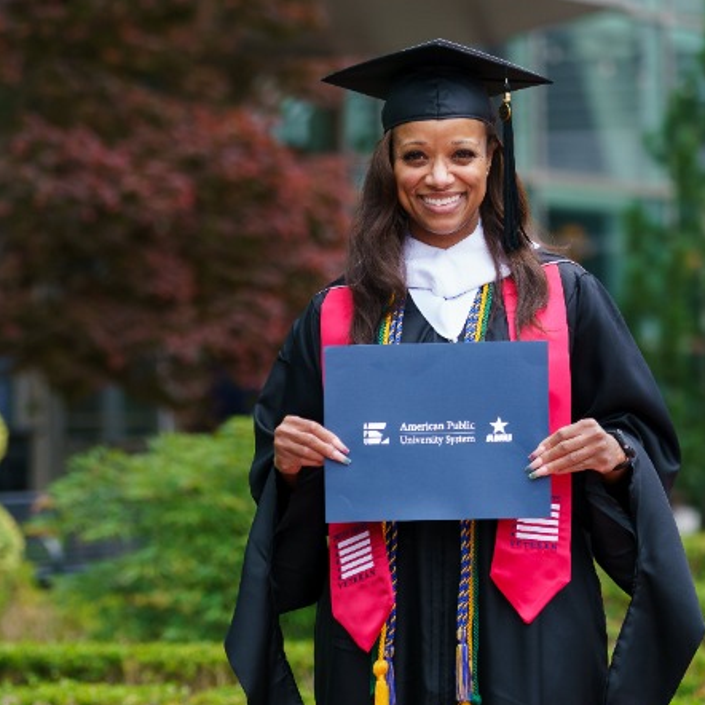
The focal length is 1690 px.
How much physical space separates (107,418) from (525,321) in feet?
43.0

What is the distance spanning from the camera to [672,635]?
285 cm

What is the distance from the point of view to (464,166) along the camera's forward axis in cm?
295

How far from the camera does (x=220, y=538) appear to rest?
21.3 feet

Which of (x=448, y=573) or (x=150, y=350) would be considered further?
(x=150, y=350)

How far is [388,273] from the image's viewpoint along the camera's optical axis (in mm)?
2948

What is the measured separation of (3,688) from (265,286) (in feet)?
17.2

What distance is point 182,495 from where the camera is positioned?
659cm

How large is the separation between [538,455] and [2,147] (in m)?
8.01

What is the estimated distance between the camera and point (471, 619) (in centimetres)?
280

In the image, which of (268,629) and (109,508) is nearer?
(268,629)

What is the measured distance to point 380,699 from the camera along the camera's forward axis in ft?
9.14

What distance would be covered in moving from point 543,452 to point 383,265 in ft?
1.53

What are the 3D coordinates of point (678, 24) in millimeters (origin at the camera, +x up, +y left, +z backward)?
(3568, -3550, -18340)

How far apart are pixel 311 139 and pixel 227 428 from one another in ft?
32.6

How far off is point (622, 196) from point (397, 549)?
1557 centimetres

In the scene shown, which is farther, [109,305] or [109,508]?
[109,305]

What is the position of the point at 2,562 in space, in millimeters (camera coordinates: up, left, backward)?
(-854, 1425, -6923)

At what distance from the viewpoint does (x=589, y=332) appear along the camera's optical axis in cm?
293

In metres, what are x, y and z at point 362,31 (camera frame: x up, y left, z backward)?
(2.78, -0.09, -14.67)

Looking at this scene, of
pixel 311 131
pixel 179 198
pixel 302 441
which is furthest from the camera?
pixel 311 131

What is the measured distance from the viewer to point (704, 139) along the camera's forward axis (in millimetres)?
12833

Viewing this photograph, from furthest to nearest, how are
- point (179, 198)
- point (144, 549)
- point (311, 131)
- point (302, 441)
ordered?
point (311, 131) > point (179, 198) > point (144, 549) > point (302, 441)
